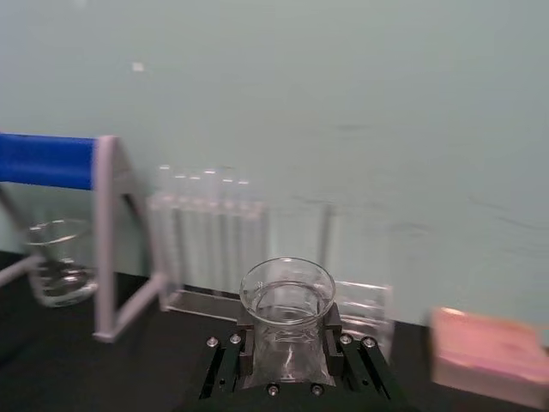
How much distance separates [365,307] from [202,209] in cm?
27.1

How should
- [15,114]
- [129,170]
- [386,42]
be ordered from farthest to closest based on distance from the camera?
1. [15,114]
2. [129,170]
3. [386,42]

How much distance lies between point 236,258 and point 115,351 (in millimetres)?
208

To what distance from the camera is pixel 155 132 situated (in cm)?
50.4

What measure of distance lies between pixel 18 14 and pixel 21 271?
42.8 cm

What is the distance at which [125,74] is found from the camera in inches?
19.01

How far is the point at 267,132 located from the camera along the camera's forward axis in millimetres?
455

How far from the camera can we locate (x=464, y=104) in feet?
1.242

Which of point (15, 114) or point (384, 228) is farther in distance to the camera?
point (15, 114)

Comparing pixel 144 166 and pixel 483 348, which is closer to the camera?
pixel 483 348

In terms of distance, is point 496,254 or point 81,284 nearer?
point 496,254

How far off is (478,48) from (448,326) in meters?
0.326

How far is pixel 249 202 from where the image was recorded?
1.497 ft

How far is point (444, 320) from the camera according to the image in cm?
43.2

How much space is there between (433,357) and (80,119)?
612 mm

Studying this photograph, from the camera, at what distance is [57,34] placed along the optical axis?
1.608 ft

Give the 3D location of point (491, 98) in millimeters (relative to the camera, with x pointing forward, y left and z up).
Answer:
(369, -242, 119)

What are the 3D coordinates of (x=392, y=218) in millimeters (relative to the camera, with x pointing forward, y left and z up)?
(449, -160, -16)

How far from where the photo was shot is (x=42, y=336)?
0.467 metres

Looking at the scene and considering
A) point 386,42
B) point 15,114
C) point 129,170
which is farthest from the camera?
point 15,114

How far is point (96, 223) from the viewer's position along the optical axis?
17.14 inches

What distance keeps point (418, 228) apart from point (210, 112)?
321 millimetres

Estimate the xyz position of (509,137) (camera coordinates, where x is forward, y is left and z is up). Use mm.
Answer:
(378, -268, 77)
